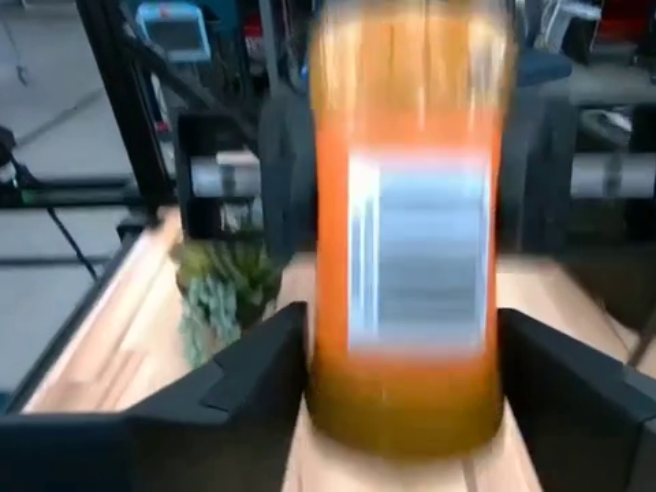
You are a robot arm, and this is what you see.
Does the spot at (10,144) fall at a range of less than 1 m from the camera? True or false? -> true
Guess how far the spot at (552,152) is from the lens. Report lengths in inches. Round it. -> about 5 in
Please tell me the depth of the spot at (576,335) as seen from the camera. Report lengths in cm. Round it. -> about 41 cm
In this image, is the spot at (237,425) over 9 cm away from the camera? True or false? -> false
